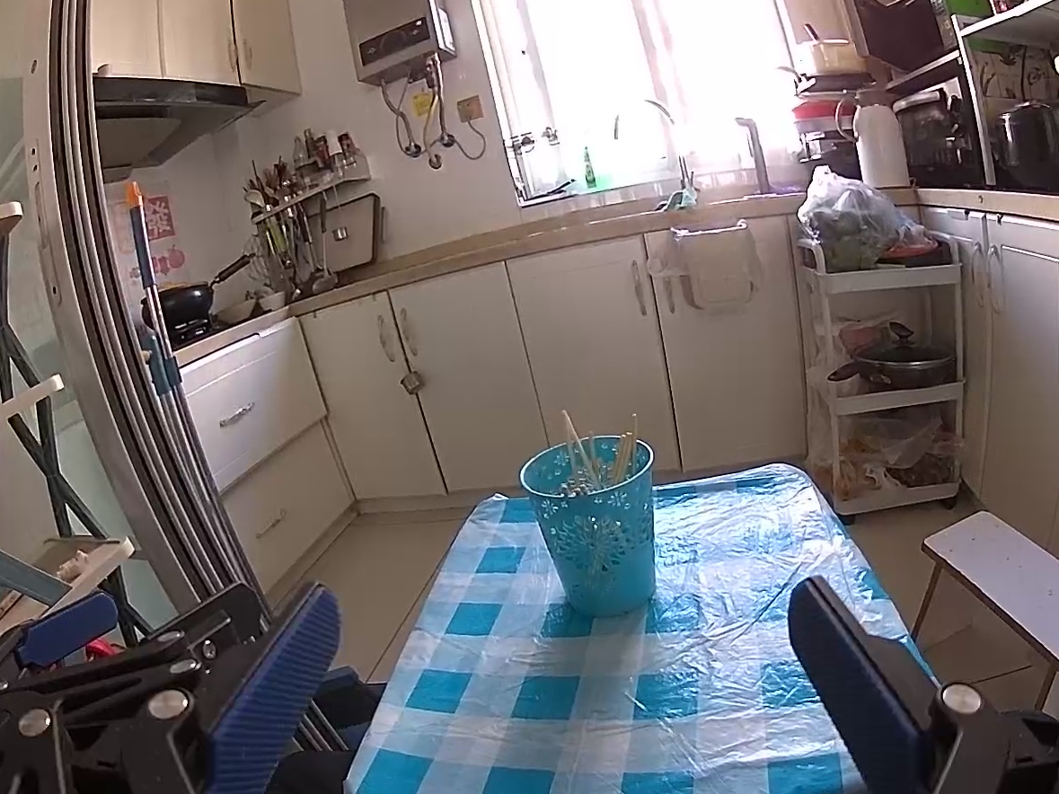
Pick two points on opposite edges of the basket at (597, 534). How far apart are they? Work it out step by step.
True span ≈ 11.0 cm
Opposite edges: (542, 532), (653, 528)
Apparent span = √((653 - 542)² + (532 - 528)²) = 111 px
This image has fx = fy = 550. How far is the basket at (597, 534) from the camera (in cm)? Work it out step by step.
Depth = focal length × true span / apparent span = 550 × 11.0 / 111 = 54.5 cm
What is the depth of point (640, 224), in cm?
130.3
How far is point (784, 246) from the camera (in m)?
1.248
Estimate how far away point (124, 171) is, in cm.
131.3
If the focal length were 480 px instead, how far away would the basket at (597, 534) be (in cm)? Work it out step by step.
Depth = focal length × true span / apparent span = 480 × 11.0 / 111 = 47.6 cm
